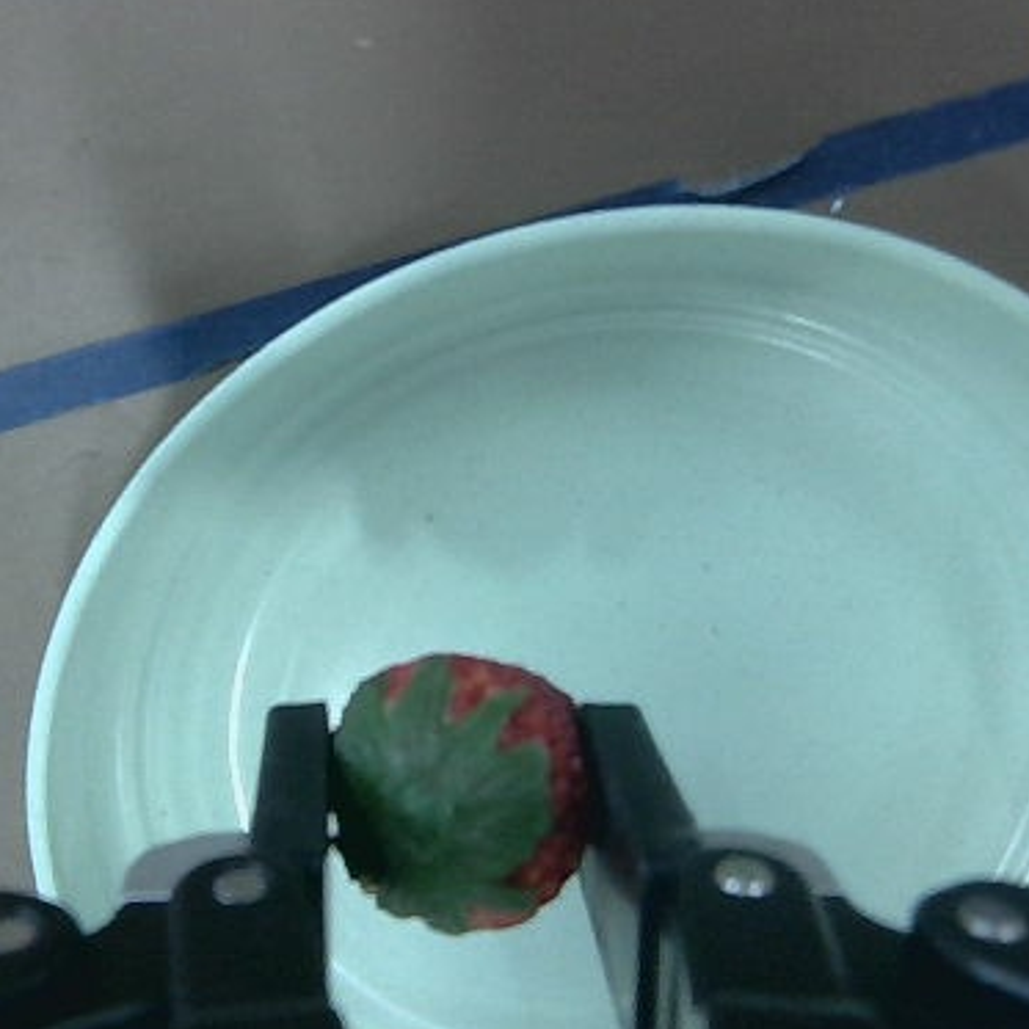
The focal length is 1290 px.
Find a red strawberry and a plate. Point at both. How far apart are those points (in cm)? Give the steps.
Red strawberry: pixel (459, 798), depth ≈ 13.9 cm
Plate: pixel (776, 481), depth ≈ 20.9 cm
Difference in the image plane ≈ 6.5 cm
Depth difference = 20.9 − 13.9 = 7.0 cm
Distance = √(difference in the image plane² + depth difference²) = √(6.5² + 7.0²) = 9.6 cm
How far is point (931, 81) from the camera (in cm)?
19.4
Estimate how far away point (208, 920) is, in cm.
10.6
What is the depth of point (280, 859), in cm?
11.6
